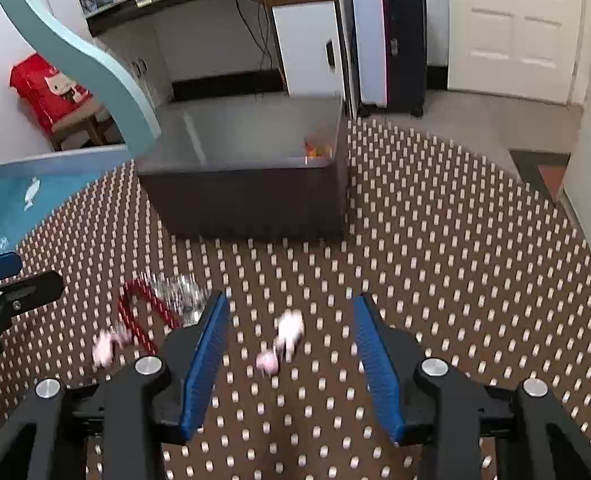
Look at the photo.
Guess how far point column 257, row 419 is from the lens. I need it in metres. 0.173 m.
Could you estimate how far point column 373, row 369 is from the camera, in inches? I'd estimate 3.6 in.
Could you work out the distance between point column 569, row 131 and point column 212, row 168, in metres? roughly 2.050 m
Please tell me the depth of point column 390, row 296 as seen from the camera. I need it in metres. Point column 390, row 296 sits about 0.213 m away.
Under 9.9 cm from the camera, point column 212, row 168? no
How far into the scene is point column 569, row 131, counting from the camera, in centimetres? Its depth is about 142.5 cm.
